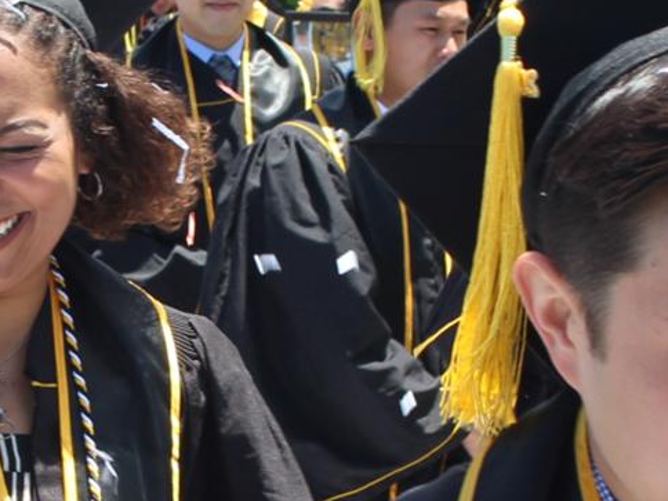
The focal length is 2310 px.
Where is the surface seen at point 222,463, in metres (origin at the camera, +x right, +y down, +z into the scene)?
(-0.15, 0.28, 3.04)

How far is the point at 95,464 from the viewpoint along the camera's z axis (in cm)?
292

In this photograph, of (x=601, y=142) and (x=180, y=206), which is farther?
(x=180, y=206)

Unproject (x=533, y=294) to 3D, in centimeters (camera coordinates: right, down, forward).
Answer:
(18, 4, 204)

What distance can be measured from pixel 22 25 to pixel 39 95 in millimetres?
105

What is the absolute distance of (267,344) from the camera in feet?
17.4

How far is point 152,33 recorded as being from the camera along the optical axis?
283 inches

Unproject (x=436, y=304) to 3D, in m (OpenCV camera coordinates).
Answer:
(0.23, 0.12, 5.21)

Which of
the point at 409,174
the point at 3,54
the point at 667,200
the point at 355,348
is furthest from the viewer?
the point at 355,348

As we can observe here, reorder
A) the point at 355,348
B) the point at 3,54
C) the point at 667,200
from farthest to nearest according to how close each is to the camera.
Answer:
the point at 355,348, the point at 3,54, the point at 667,200

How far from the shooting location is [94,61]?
3.14 metres

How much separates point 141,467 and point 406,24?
3.68 m

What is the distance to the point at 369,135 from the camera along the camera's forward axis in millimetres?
2191

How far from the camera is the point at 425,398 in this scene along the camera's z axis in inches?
204

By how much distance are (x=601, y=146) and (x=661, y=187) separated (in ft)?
0.28

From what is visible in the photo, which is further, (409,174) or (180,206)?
(180,206)

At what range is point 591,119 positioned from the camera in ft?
6.47

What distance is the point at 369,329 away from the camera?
5.11 m

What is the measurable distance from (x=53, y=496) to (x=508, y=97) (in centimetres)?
106

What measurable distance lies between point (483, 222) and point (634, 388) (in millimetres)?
295

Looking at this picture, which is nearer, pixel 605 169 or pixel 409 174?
pixel 605 169

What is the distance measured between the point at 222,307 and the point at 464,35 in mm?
1710

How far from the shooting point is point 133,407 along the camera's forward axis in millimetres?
2991
